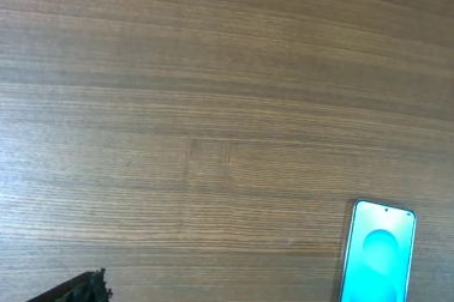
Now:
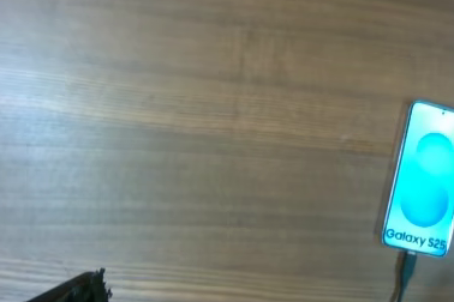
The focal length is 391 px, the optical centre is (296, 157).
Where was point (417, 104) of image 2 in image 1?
[360, 203]
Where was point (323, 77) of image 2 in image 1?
[268, 181]
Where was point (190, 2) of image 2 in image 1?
[134, 115]
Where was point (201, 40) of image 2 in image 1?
[145, 151]
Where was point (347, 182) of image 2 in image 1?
[295, 285]
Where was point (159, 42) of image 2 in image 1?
[101, 155]
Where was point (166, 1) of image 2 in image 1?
[110, 115]
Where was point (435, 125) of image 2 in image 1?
[379, 222]
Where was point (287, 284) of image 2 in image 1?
out of view
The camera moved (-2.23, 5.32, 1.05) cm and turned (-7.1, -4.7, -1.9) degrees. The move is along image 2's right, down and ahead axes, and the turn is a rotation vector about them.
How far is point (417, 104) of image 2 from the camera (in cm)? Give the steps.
Match in image 1: (360, 203)
Lens distortion: small
Corrected for the turn = (360, 203) rotated by (7.1, 4.7, 1.9) degrees = (392, 157)
Disparity in y = 157 − 104 = 53 px
Pixels from centre = 157 − 157 = 0 px
Depth = (focal length × move down − pixels from centre × move ahead) / disparity = (391 × 5.32 − 0 × 1.05) / 53 = (2080.12 − 0) / 53 = 2080.12 / 53 = 39.2 cm
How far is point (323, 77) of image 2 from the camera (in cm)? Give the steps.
Match in image 1: (268, 181)
Lens distortion: small
Corrected for the turn = (268, 181) rotated by (7.1, 4.7, 1.9) degrees = (300, 132)
Disparity in y = 132 − 77 = 55 px
Pixels from centre = 132 − 157 = -25 px
Depth = (focal length × move down − pixels from centre × move ahead) / disparity = (391 × 5.32 − (-25) × 1.05) / 55 = (2080.12 − (-26.25)) / 55 = 2106.37 / 55 = 38.3 cm
